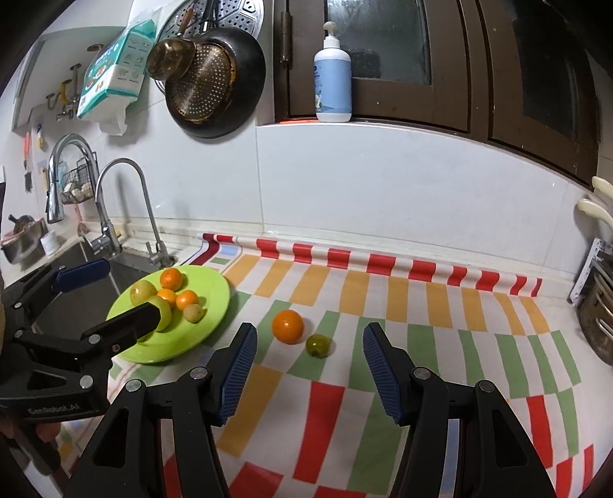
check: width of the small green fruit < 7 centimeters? Yes
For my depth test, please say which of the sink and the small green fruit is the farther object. The sink
